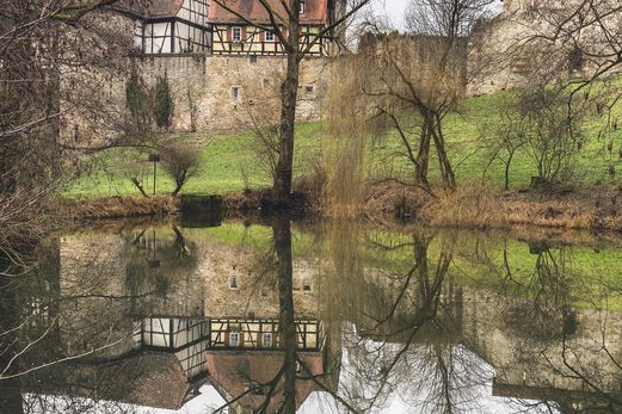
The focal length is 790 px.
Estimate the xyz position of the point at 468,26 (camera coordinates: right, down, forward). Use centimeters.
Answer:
(795, -909, 3902)

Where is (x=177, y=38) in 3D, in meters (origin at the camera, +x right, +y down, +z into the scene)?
(-6.59, -8.38, 39.86)

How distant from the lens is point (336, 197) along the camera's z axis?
65.7ft

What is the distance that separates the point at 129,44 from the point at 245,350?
20.4 feet

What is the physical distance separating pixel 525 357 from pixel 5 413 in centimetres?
382

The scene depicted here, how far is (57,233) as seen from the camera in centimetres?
1552

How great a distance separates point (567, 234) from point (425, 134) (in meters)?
5.87

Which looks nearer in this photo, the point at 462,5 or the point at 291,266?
the point at 291,266

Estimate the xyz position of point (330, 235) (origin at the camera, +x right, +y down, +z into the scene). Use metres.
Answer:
(0.42, 0.61, 16.65)

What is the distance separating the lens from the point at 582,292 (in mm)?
8993

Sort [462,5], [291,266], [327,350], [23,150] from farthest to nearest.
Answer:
1. [462,5]
2. [291,266]
3. [23,150]
4. [327,350]

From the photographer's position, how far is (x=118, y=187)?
2493 centimetres

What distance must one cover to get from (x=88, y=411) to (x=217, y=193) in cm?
1899

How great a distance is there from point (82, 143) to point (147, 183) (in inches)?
480

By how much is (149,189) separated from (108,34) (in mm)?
15481

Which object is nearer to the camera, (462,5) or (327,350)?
(327,350)

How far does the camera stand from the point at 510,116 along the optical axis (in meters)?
20.2

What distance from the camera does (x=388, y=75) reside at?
790 inches

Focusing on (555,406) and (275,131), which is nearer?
(555,406)

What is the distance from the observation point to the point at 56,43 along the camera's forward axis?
8075 mm

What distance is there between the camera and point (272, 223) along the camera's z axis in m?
20.1

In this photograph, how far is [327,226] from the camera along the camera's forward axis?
749 inches

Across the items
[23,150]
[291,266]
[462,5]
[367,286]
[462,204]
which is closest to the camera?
[23,150]
